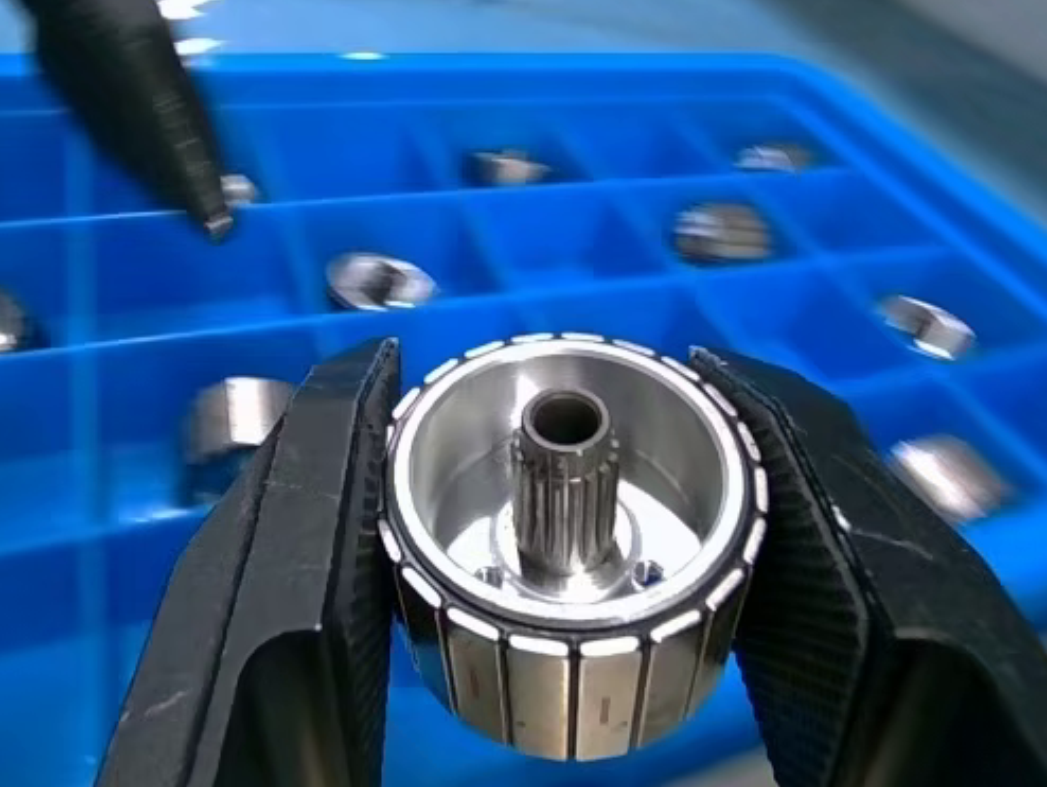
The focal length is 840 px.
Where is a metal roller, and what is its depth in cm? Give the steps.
Position in the image: (577, 486)
Edge pixels: (381, 528), (750, 564)
Size in the image = sqrt((750 - 381)^2 + (564 - 528)^2) = 371 px
Real size: about 3.1 cm
Depth = focal length * real size / size in the image = 840 * 3.1 / 371 = 7.0 cm
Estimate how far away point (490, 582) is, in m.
0.075
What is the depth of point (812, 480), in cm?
7.1
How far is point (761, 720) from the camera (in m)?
0.076
